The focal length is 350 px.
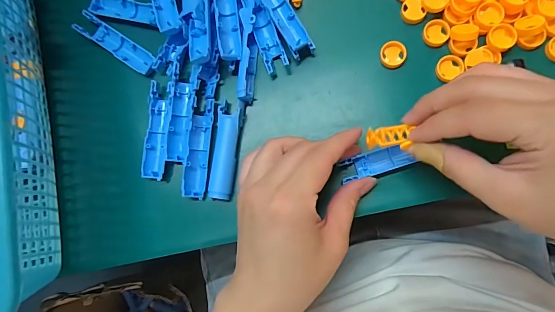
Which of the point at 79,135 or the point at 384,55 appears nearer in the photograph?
the point at 384,55

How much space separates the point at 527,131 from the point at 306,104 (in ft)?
0.498

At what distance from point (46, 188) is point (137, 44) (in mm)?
134

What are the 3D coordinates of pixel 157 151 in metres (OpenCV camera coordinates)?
(-0.097, -0.003, 0.287)

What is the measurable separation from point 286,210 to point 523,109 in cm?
13.4

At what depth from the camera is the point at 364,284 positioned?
0.997 ft

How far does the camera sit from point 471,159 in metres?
0.201

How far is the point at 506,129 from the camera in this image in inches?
6.88

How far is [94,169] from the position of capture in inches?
11.67

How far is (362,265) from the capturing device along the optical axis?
0.321 metres

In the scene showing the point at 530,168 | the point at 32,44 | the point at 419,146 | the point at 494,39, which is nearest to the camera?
the point at 530,168

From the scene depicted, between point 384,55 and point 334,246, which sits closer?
point 334,246

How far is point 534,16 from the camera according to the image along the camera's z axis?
9.89 inches

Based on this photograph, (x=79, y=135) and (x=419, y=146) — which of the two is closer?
(x=419, y=146)

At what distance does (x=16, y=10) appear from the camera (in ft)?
0.911

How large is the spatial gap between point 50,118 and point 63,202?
7.2 cm

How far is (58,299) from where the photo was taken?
0.666 m

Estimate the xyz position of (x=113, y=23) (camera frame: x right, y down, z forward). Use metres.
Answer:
(-0.139, -0.113, 0.304)

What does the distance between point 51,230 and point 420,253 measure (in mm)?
312

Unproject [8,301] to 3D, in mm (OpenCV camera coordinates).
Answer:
(-147, 79, 197)

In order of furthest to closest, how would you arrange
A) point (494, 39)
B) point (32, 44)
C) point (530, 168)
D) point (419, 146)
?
point (32, 44) → point (494, 39) → point (419, 146) → point (530, 168)

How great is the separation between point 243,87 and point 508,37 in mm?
203

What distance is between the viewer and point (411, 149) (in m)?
0.225
